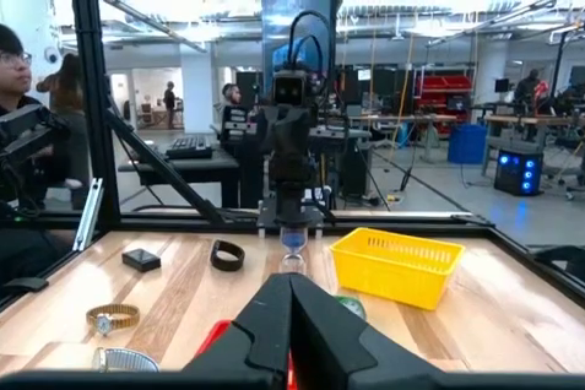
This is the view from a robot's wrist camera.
with the brown-strapped watch stationary, does the gripper need to move left to line up with it?
[A] No [B] Yes
B
For the yellow plastic slotted basket at x=395, y=267, the stationary target, which direction must the brown-strapped watch be moved horizontally in the image?
[A] left [B] right
B
For the gripper to back away from the brown-strapped watch, is the correct image-space direction up or down?
[A] down [B] up
B
With a forward move of 50 cm, do the fingertips end up short of where they'd be level with the brown-strapped watch?
[A] Yes [B] No
B
